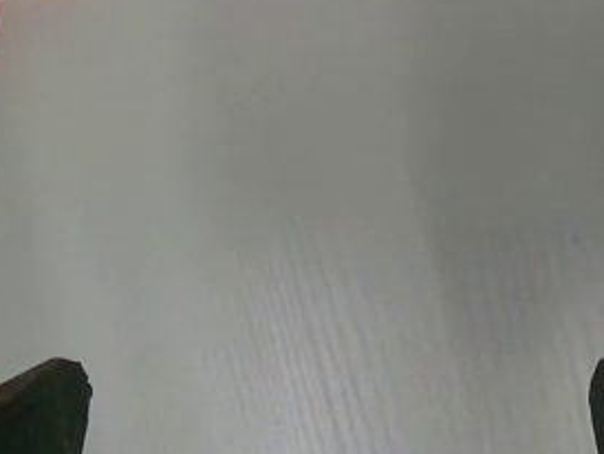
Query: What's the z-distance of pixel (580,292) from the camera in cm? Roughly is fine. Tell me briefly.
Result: Approximately 22 cm.
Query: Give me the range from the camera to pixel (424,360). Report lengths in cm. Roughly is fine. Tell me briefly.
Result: Around 25 cm.
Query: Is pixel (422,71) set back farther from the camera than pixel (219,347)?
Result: no
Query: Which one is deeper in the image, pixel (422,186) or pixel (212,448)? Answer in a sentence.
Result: My answer is pixel (212,448).
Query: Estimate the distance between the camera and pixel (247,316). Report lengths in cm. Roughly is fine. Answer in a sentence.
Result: The camera is 28 cm from pixel (247,316).
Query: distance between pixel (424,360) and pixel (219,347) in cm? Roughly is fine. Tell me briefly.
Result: 7 cm or so.
